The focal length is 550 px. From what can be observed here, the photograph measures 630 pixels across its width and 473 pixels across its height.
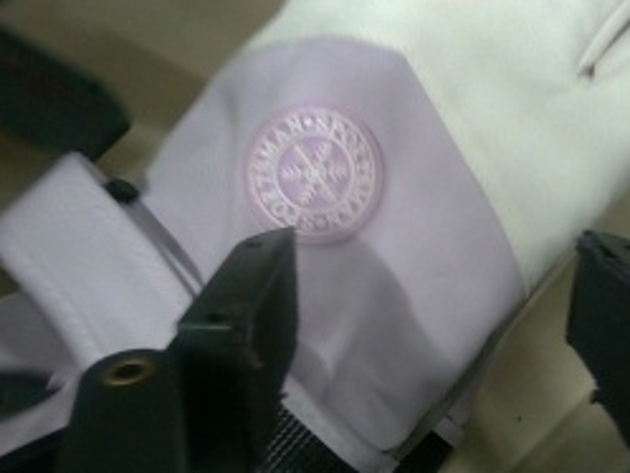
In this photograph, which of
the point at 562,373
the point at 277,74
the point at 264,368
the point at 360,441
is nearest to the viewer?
the point at 264,368

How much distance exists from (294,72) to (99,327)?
0.069 m

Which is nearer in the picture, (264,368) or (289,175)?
(264,368)

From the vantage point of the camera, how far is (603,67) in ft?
0.368

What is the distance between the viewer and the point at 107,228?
12.5 centimetres

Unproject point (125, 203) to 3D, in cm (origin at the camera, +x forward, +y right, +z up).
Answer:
(12.9, -4.2, 0.7)

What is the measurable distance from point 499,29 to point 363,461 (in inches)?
3.76

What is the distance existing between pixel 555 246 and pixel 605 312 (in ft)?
0.103

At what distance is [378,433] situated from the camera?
11.0 centimetres

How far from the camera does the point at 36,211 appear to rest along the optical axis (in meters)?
0.128

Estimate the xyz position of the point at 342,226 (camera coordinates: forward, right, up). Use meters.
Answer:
(0.121, 0.006, 0.002)

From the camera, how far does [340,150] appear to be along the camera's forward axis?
4.71 inches

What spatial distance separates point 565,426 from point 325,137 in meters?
0.109

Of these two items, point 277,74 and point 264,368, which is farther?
point 277,74

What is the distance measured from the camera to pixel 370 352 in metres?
0.117

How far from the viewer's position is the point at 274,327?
0.267ft

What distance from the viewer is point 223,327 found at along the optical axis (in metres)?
0.069

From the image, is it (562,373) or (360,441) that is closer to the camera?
(360,441)

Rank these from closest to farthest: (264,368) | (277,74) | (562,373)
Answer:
(264,368), (277,74), (562,373)

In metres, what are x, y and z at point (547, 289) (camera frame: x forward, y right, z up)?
(0.165, 0.073, -0.017)

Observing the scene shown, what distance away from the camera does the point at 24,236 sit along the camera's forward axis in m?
0.127

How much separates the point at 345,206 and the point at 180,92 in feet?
0.385

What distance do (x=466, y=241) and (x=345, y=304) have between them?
30 millimetres
